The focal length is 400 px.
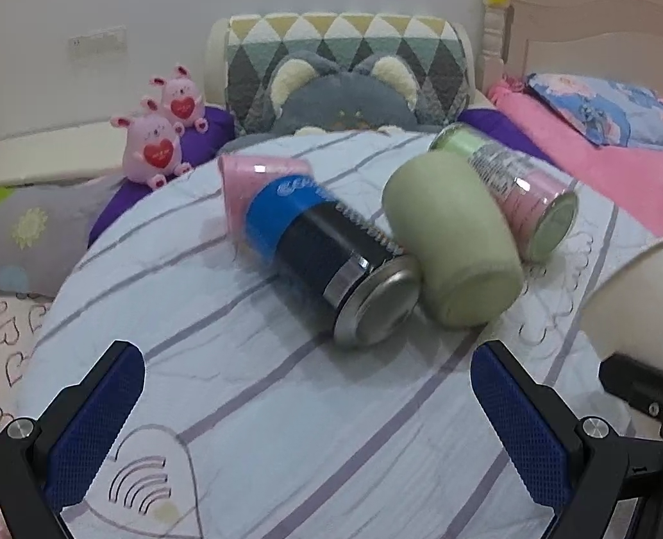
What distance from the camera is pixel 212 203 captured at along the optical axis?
341 mm

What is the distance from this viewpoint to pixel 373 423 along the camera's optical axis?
0.633 ft

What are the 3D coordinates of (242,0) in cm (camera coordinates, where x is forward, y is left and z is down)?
(94.3, 25.3, -78.0)

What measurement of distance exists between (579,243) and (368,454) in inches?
10.29

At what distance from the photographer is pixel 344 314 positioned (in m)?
0.200

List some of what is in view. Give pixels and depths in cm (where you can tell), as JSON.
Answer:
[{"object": "white paper cup", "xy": [654, 315]}, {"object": "striped quilt", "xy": [314, 450], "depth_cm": 18.1}]

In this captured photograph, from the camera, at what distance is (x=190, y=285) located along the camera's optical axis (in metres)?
0.264

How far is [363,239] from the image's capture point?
0.697 feet

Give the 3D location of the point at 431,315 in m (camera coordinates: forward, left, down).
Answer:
(0.251, -0.065, 0.030)

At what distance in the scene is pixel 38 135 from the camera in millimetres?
1133

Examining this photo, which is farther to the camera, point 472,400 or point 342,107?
point 342,107

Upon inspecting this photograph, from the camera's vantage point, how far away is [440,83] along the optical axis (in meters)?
0.938

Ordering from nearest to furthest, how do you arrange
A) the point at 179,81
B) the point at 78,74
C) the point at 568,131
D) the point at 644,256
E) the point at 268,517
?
the point at 644,256 < the point at 268,517 < the point at 179,81 < the point at 568,131 < the point at 78,74

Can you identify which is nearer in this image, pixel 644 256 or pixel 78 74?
pixel 644 256

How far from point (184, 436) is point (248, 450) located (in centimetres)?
3.4

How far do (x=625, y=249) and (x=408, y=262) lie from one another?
0.813ft

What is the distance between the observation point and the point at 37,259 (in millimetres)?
758

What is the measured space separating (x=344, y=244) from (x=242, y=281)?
92 millimetres
